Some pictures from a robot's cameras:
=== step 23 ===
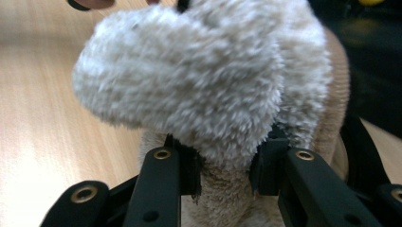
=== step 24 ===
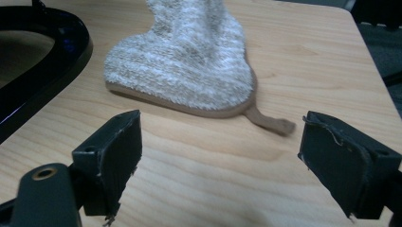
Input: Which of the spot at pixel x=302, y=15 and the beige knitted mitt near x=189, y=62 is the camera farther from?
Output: The spot at pixel x=302, y=15.
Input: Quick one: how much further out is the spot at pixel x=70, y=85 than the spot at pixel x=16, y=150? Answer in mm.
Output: ~54 millimetres.
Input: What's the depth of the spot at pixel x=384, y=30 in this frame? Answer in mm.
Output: ~1665 millimetres.
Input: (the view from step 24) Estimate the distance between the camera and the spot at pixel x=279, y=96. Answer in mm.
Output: ~195 millimetres.
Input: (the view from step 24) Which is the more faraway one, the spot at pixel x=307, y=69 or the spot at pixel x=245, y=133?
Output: The spot at pixel x=307, y=69.
